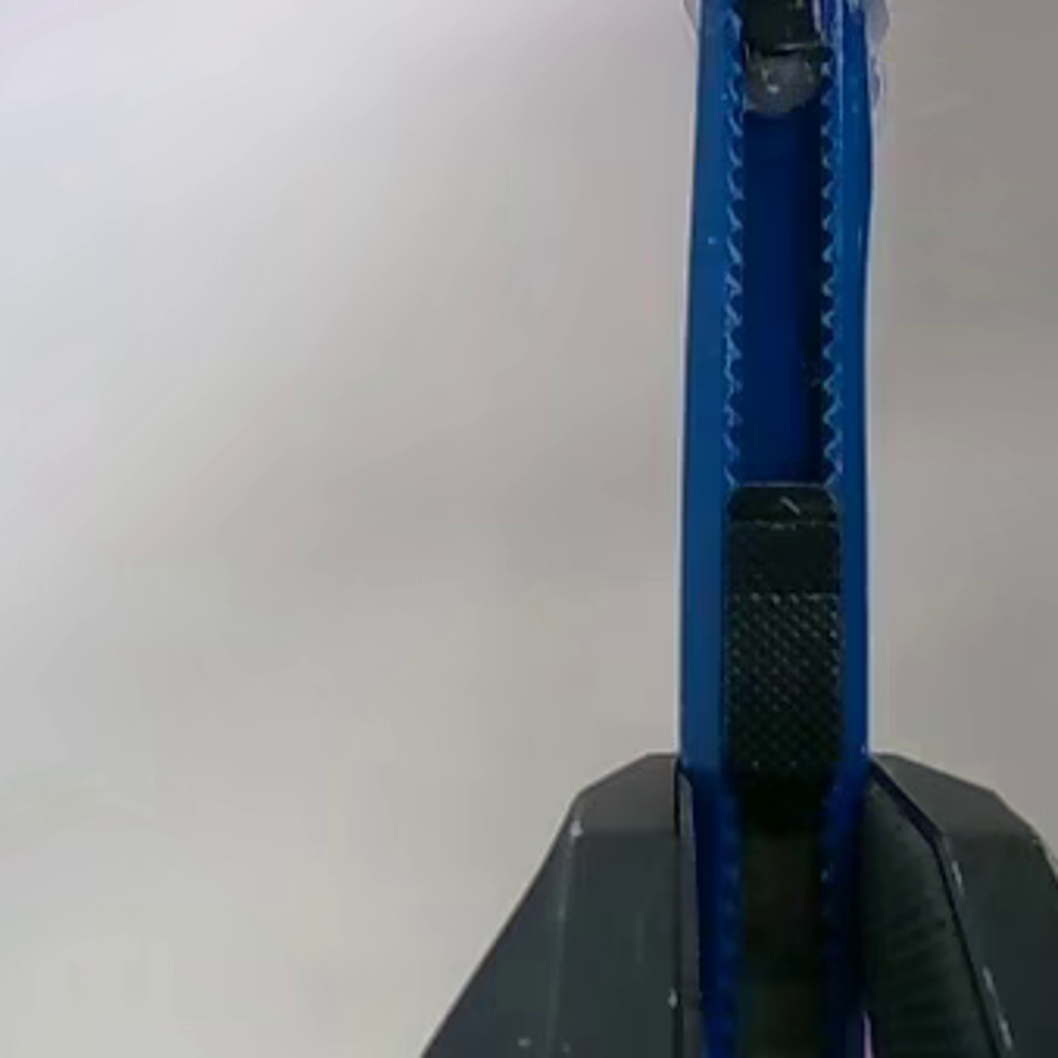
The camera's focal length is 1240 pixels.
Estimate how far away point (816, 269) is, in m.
0.10
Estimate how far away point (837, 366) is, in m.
0.10
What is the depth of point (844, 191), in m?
0.10
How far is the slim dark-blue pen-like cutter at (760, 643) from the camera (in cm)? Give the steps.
True size ≈ 1.4 cm
Edges: (682, 642), (866, 645)
Apparent size = √((866 - 682)² + (645 - 642)²) = 184 px
Distance from the camera = focal length × true size / apparent size = 1240 × 1.4 / 184 = 9.4 cm
